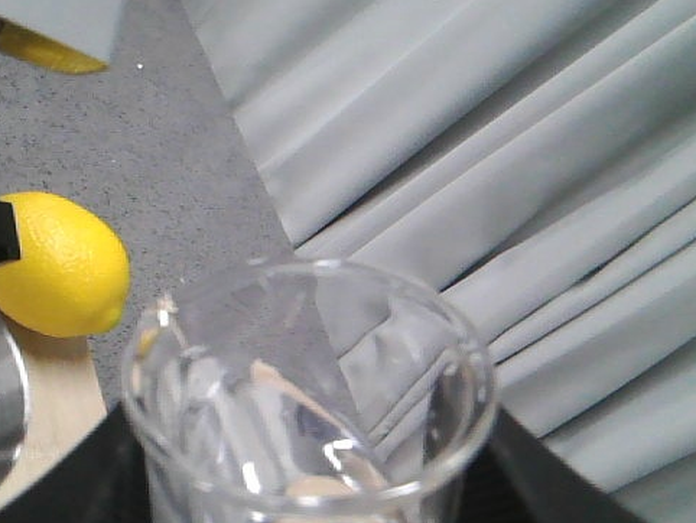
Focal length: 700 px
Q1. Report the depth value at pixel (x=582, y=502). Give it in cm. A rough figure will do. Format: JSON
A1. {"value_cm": 8}

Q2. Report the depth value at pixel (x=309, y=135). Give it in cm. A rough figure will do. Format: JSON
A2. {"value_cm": 74}

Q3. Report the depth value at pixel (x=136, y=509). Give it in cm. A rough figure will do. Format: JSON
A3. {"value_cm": 9}

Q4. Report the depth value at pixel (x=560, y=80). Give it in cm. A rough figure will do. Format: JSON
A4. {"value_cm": 60}

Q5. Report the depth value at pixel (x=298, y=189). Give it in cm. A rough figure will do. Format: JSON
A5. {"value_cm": 74}

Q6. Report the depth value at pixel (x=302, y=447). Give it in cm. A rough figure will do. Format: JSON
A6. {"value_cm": 12}

